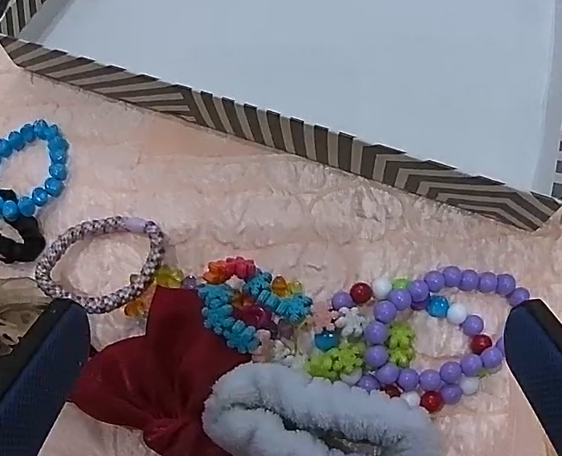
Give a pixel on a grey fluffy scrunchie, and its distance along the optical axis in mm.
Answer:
(322, 433), 163 mm

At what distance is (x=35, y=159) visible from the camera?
0.838 feet

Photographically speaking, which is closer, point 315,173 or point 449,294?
point 449,294

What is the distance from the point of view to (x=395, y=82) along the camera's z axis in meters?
0.249

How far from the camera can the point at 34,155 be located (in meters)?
0.257

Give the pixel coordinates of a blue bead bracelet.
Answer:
(23, 169)

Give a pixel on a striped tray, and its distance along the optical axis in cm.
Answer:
(286, 141), 22.4 cm

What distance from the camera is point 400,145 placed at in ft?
0.777

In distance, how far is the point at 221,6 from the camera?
28.0cm

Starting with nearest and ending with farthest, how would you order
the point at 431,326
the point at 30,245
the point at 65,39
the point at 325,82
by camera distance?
the point at 431,326 → the point at 30,245 → the point at 325,82 → the point at 65,39

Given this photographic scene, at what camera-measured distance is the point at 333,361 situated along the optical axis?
0.632 feet

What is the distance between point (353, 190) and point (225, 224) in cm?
6.2

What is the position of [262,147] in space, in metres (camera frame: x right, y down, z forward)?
(-0.009, -0.040, 0.242)

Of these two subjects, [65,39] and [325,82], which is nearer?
[325,82]

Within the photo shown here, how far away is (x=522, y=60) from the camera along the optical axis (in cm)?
24.8

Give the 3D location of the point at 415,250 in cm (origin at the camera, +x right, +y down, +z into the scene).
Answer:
(6.1, 1.1, 21.8)

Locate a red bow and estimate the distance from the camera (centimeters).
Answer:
[190, 429], 17.7 centimeters

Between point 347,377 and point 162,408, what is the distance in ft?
0.246

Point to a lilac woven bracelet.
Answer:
[102,265]

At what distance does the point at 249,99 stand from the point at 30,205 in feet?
0.424

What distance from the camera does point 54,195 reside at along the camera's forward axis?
0.244 metres
